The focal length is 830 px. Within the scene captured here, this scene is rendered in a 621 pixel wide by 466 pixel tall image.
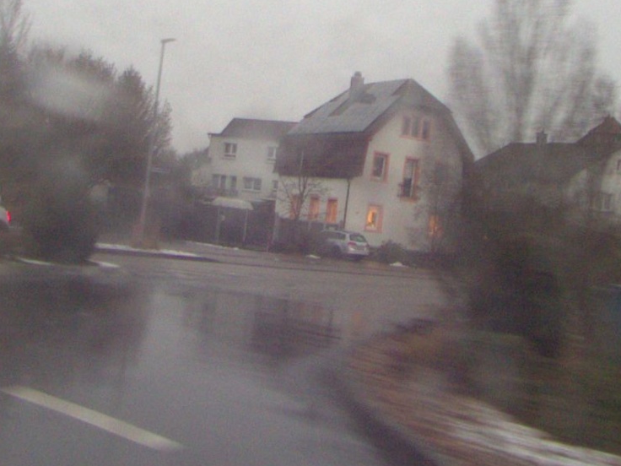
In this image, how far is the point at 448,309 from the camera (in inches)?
593

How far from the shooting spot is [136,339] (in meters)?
26.9

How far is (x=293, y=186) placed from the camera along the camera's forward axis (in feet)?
179

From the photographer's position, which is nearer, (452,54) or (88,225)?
(452,54)

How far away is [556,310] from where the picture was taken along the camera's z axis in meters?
10.5

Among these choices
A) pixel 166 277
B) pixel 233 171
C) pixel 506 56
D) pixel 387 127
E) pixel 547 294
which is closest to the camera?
pixel 547 294

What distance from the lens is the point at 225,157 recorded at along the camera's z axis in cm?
7203

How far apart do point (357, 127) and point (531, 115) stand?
36.7 meters

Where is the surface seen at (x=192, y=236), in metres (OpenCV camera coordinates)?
(-6.04, 0.19, 42.46)

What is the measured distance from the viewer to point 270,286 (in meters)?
19.9

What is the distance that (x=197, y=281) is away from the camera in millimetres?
18381

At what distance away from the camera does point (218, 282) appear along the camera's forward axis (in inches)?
744

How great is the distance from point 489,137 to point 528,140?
0.65 metres

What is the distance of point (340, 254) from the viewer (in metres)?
43.6

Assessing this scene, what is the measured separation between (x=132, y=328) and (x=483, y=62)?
17.1 m

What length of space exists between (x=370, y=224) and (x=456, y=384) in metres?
41.9

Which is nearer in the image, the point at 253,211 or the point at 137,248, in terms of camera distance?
the point at 137,248

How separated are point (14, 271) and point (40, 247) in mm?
1529

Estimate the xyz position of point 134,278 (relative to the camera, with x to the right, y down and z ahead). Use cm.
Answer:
(-364, 90, 1706)

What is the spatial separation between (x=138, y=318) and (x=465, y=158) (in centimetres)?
1655

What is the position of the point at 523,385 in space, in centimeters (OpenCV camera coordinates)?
(190, 131, 760)

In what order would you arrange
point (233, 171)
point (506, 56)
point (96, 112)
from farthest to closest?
point (233, 171)
point (96, 112)
point (506, 56)
